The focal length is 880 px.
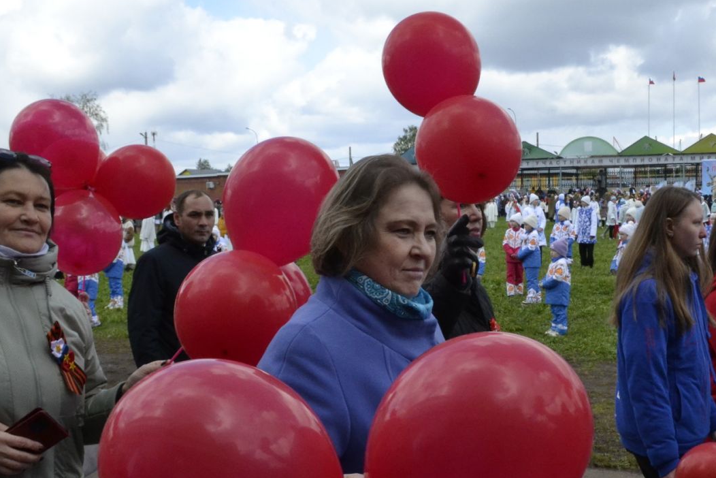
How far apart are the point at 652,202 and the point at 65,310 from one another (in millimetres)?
2256

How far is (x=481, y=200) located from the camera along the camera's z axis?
10.2ft

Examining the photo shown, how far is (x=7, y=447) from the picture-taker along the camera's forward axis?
2201 mm

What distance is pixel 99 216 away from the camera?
3.72 meters

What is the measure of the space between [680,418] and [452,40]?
1.65 meters

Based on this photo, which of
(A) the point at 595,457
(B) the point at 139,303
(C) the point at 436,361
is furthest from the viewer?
(A) the point at 595,457

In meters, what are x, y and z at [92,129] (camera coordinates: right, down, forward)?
(-1.05, -0.43, 3.70)

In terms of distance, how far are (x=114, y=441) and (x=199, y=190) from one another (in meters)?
3.00

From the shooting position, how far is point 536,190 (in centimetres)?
4878

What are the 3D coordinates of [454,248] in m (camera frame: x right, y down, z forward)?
(0.32, 0.03, 2.91)

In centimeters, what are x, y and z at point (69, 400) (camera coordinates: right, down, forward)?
(-78, 44, 247)

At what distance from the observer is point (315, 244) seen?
6.52 feet

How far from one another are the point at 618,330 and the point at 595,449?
3.07 metres

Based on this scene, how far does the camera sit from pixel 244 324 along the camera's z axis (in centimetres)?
250

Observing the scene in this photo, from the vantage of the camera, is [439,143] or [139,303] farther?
[139,303]

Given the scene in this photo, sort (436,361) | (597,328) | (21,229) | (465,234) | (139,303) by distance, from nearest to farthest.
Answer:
(436,361) → (21,229) → (465,234) → (139,303) → (597,328)

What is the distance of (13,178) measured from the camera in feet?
8.11

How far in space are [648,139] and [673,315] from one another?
169 feet

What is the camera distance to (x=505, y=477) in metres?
1.48

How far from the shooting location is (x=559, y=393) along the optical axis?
151 cm

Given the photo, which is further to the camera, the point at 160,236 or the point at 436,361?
the point at 160,236

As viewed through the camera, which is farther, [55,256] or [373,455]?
[55,256]

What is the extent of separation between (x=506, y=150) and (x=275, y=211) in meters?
0.87
